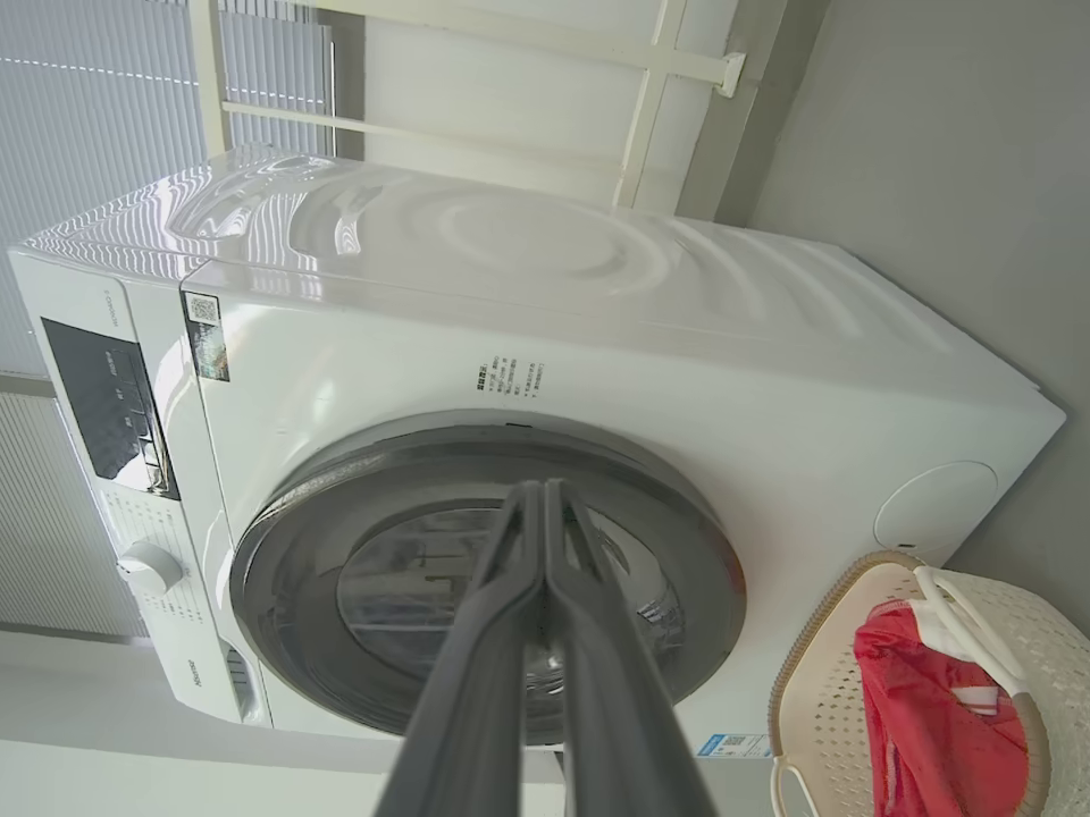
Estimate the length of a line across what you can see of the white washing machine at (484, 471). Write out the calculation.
Physical size ≈ 79.2 cm
Edges: (61, 405), (958, 545)
Size in the image = sqrt((958 - 61)^2 + (545 - 405)^2) = 908 px
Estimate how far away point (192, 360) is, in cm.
40.5
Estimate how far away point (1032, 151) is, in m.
0.505
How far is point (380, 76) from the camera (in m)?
1.097
